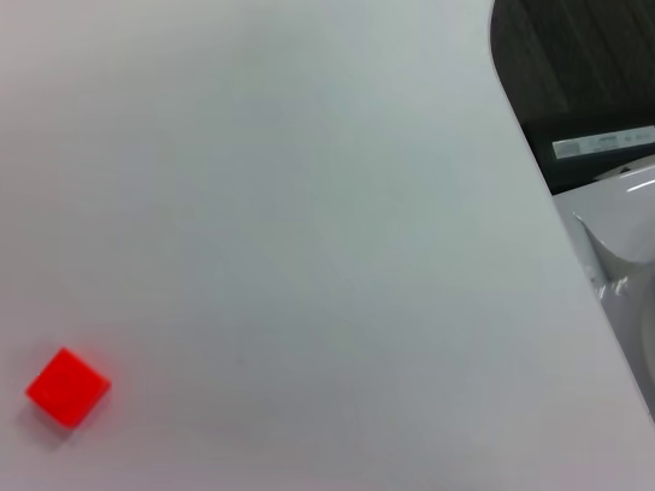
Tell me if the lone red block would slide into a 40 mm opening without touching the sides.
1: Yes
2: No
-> 1: Yes
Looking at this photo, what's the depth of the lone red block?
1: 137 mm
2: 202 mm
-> 2: 202 mm
